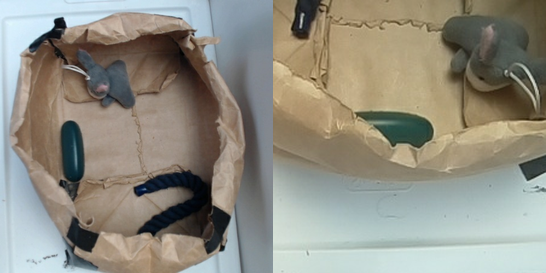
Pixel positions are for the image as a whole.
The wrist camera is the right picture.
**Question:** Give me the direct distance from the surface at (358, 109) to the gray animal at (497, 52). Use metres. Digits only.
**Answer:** 0.097

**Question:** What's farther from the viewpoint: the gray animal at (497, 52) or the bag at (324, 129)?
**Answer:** gray animal

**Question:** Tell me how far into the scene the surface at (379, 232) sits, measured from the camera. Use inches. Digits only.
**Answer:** 10.7

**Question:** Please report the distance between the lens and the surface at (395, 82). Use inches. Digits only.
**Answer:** 11.7

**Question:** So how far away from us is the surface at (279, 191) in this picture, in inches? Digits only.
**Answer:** 10.4

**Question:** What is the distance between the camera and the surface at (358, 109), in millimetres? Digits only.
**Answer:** 286

